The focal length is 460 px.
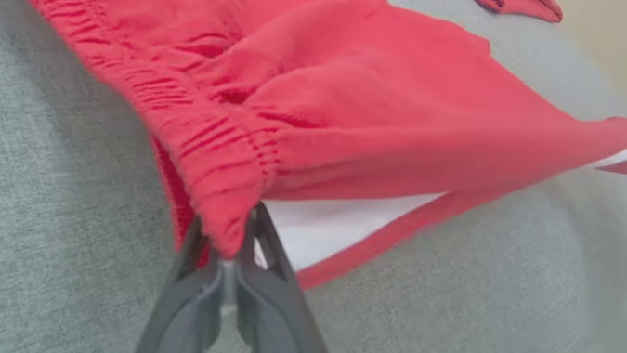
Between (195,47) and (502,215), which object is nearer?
(195,47)

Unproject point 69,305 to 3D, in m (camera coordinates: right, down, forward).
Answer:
(-0.074, 0.039, 0.123)

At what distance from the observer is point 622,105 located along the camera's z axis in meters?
0.52

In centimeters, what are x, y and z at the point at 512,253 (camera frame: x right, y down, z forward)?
(10.8, 4.3, 26.7)

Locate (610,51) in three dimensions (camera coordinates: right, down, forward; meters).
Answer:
(0.746, -0.316, 1.281)

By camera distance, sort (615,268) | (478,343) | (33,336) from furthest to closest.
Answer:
(615,268), (478,343), (33,336)

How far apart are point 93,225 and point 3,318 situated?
0.04 metres

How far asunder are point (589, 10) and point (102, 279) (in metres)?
1.48

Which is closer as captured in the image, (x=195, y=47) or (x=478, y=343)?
(x=195, y=47)

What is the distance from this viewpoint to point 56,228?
13.2 cm

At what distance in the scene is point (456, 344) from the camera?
0.21 m

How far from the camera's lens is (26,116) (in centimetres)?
14.7

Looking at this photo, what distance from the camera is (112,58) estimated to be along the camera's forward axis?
13.9cm

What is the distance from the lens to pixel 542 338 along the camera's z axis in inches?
9.65

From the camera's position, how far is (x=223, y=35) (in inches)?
7.37

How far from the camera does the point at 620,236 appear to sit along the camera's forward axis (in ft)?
1.16

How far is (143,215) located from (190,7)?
9.3cm

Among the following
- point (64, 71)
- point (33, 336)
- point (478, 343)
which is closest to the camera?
point (33, 336)

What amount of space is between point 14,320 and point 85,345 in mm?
22

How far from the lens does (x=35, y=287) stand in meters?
0.12

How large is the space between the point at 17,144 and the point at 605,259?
1.149 ft

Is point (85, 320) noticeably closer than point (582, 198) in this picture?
Yes

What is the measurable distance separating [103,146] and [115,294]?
0.189 feet
